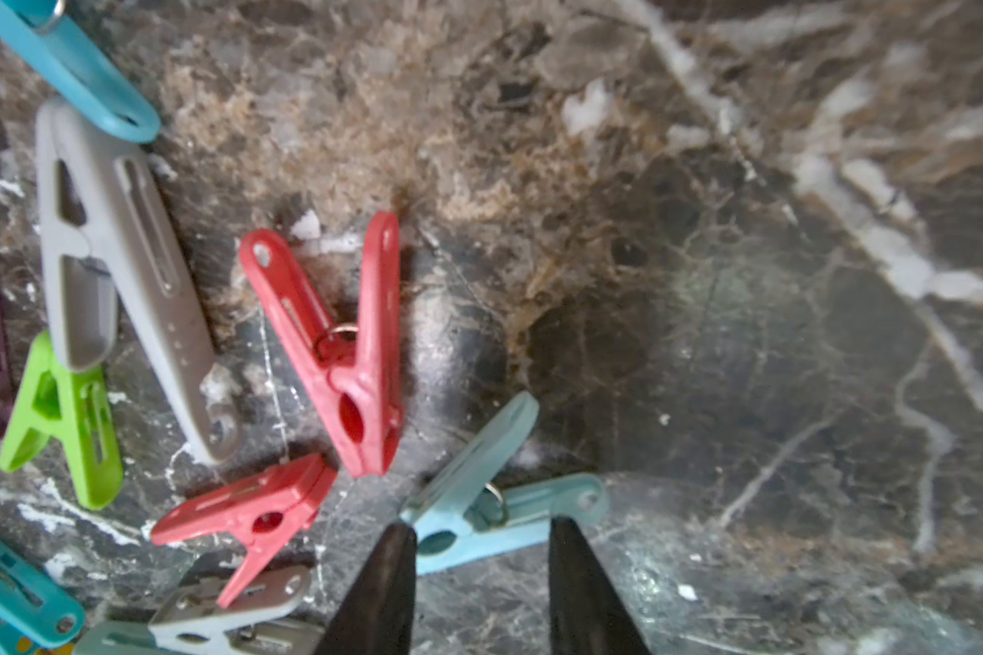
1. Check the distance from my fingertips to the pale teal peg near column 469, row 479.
Approx. 12 mm
